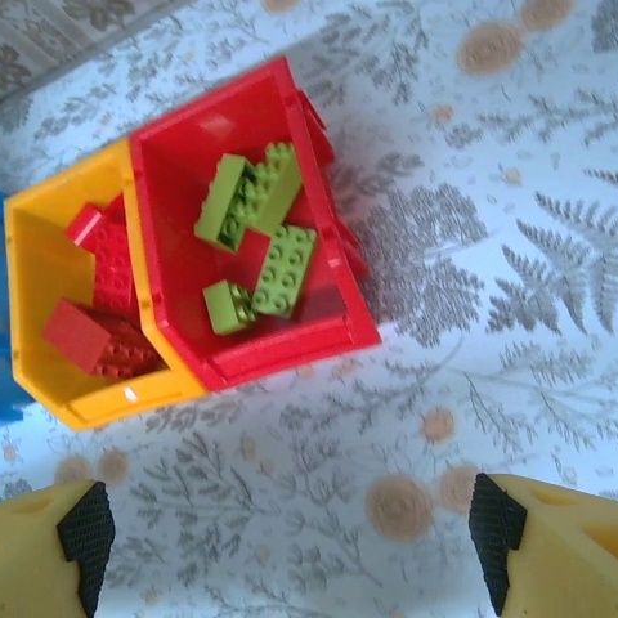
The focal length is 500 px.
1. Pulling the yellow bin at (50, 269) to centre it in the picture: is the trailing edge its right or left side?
Left.
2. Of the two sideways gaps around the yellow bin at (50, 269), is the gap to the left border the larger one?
No.
